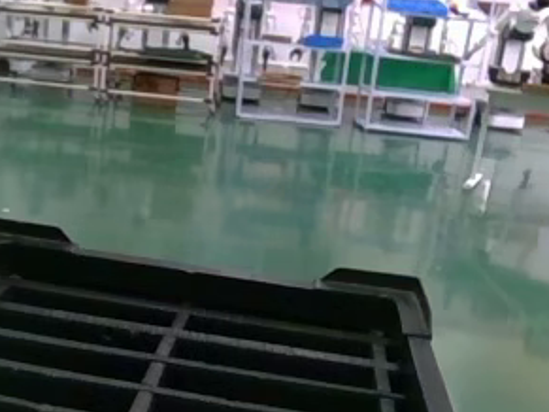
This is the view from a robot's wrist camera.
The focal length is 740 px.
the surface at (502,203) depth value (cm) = 451
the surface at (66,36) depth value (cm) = 580
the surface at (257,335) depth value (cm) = 53
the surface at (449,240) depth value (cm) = 377
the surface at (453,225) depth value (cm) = 400
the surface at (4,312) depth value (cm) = 50
